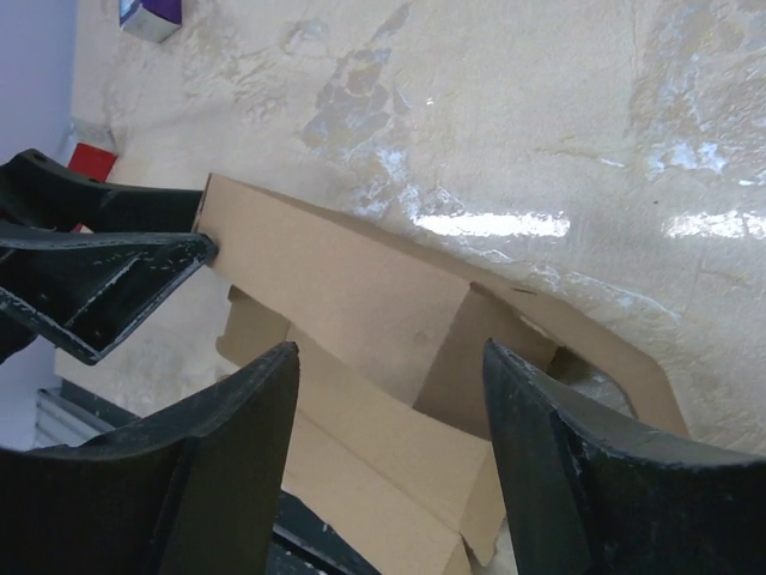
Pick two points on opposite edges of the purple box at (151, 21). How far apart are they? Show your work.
Real size ≈ 5.7 cm
Endpoints: (120, 21), (181, 21)
Size in the image = 181 − 120 = 61 px
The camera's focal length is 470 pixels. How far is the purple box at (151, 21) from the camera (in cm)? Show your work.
Distance = focal length × real size ÷ size in the image = 470 × 5.7 ÷ 61 = 43.9 cm
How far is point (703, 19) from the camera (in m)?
0.198
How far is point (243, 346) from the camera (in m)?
0.332
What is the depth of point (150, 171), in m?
0.493
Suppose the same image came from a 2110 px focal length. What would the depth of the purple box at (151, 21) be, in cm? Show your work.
Distance = focal length × real size ÷ size in the image = 2110 × 5.7 ÷ 61 = 197.2 cm
